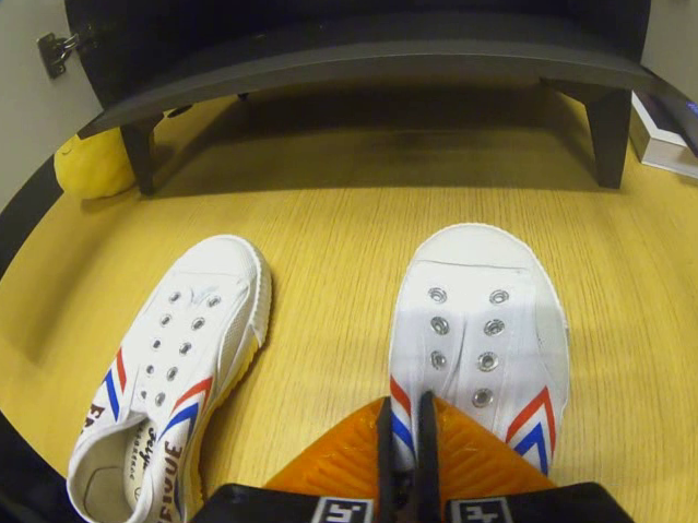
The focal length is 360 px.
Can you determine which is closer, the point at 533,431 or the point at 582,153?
the point at 533,431

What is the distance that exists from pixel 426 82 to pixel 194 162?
295 millimetres

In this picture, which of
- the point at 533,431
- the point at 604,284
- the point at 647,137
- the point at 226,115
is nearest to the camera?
the point at 533,431

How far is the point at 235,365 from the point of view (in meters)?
0.167

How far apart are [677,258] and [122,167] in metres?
0.524

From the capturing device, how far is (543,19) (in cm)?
21.5

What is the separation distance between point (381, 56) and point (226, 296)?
168mm

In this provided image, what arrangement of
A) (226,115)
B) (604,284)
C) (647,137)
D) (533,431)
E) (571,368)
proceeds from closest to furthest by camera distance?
(533,431) < (571,368) < (604,284) < (647,137) < (226,115)

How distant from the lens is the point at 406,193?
254 millimetres

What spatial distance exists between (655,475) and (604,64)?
0.873 feet

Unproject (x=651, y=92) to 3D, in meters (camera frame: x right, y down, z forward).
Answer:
(0.174, -0.118, 0.126)

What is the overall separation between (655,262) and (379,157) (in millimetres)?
240

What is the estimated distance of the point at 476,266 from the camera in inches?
6.21

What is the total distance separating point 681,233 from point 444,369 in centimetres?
23.4

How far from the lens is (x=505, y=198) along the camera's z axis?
23.4 centimetres

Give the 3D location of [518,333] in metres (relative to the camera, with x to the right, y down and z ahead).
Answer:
(0.071, 0.036, 0.133)

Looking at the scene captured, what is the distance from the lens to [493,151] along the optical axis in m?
0.271

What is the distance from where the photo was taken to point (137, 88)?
9.88 inches

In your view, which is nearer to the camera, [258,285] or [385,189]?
[258,285]

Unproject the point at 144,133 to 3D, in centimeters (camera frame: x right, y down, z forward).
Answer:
(-20.6, -13.6, 28.0)

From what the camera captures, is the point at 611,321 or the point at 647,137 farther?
the point at 647,137

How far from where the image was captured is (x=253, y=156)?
0.329m

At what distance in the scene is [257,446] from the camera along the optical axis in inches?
6.23
